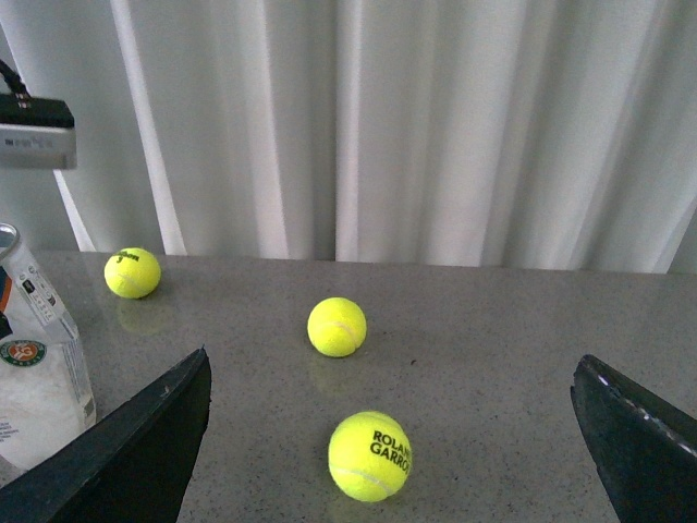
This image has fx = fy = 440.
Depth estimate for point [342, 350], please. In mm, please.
Roughly 493 mm.
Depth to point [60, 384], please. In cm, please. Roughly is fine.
Somewhere near 32 cm.
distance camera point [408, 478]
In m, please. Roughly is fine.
0.38 m.
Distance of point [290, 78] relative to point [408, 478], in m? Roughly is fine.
~0.49 m
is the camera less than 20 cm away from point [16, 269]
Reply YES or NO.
NO
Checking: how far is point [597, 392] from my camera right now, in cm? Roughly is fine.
Depth: 9 cm.
